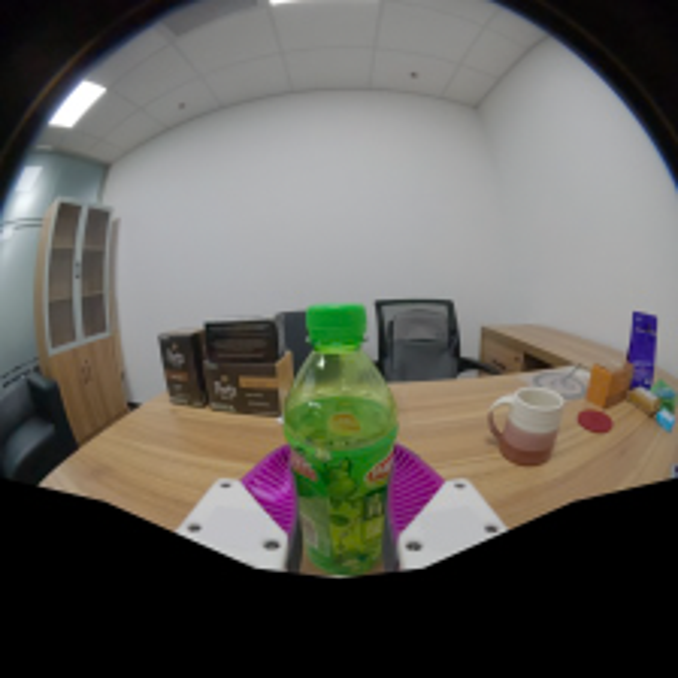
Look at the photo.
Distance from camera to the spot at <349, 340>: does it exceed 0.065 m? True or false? true
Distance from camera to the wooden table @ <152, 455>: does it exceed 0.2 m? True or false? true
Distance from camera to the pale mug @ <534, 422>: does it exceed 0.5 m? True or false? false
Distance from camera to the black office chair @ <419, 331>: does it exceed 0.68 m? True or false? true
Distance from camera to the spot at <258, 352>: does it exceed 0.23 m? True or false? true
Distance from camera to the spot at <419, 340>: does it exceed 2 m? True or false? false
